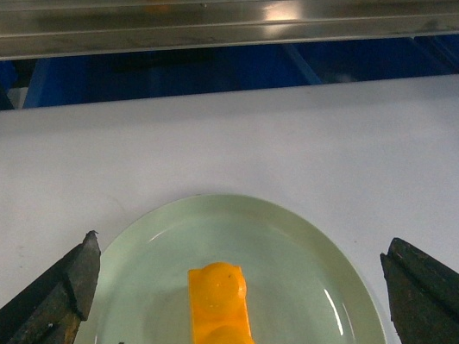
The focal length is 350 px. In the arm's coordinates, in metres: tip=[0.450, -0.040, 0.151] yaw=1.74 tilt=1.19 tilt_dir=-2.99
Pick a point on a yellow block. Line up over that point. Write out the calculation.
Yellow block: at (223, 321)
Going straight down, the gripper lands at: (225, 330)
Offset right in the image ≈ -0.001 m
Offset up in the image ≈ 0.005 m
Image right, in the arm's axes = (cos(yaw), sin(yaw)) = (cos(1.74), sin(1.74)) = (-0.168, 0.986)
Image up, in the arm's axes = (-sin(yaw), cos(yaw)) = (-0.986, -0.168)
Move = offset right · image right + offset up · image up = -0.001 · (-0.168, 0.986) + 0.005 · (-0.986, -0.168) = (-0.005, -0.002) m
New position = tip + move = (0.450, -0.040) + (-0.005, -0.002) = (0.445, -0.042) m
Distance to move = √((-0.005)² + (-0.002)²) = 0.005 m
Already lined up (within 0.02 m)? 0.005 < 0.02, so yes
